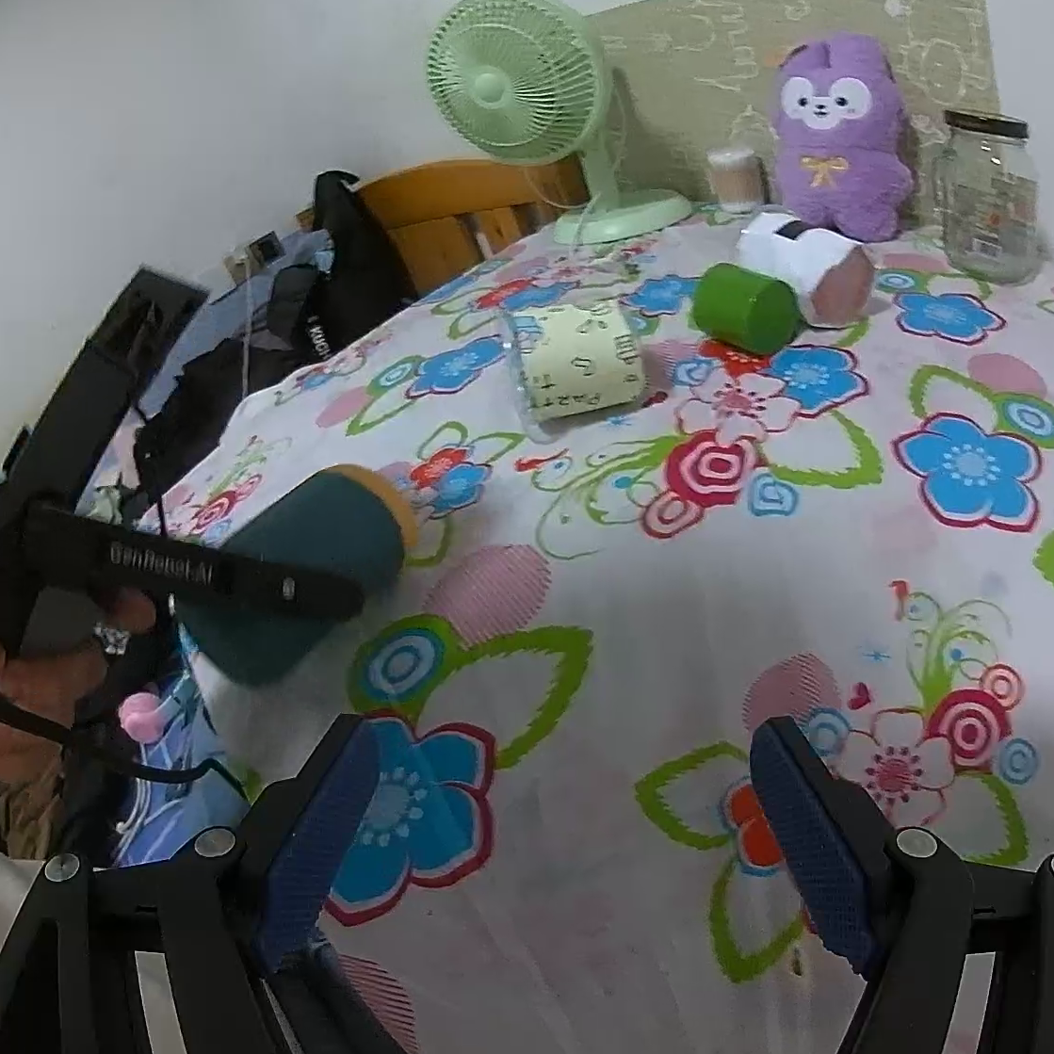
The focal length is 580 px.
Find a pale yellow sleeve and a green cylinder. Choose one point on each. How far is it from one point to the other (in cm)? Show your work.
Pale yellow sleeve: at (578, 363), depth ≈ 28.6 cm
Green cylinder: at (743, 306), depth ≈ 29.8 cm
Offset across the image ≈ 10.6 cm
Depth offset = 29.8 − 28.6 = 1.2 cm
Total distance = √(offset across the image² + depth offset²) = √(10.6² + 1.2²) = 10.7 cm
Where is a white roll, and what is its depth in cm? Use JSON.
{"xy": [804, 259], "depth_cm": 29.2}
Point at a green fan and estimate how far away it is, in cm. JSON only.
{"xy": [522, 80], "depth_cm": 40.8}
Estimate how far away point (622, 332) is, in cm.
28.5
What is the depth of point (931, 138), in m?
0.36
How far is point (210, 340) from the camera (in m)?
1.19
